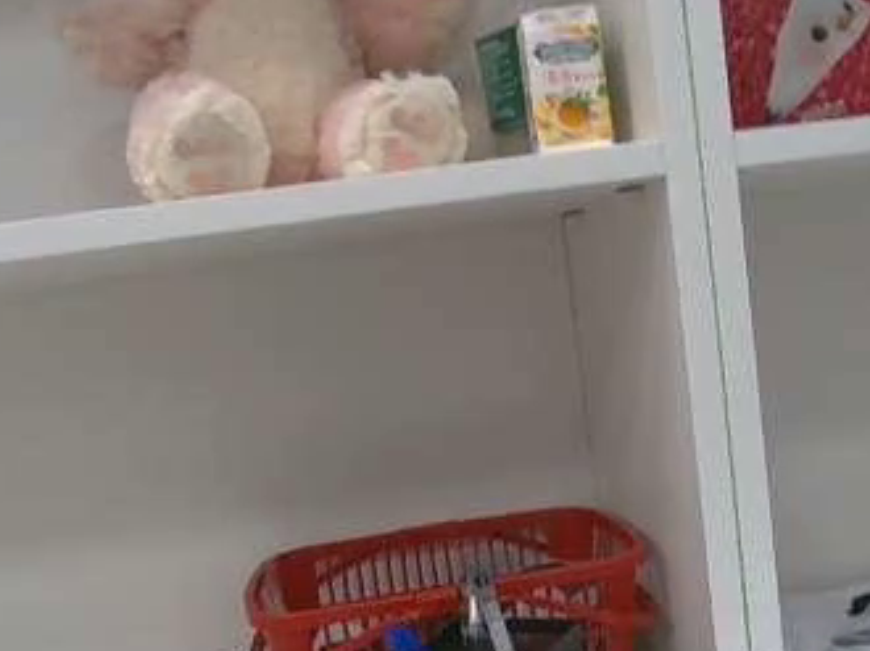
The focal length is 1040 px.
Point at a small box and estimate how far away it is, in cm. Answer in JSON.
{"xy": [560, 40], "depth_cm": 54.8}
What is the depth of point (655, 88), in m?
0.52
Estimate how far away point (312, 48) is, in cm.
60.7
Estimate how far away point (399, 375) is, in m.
0.76
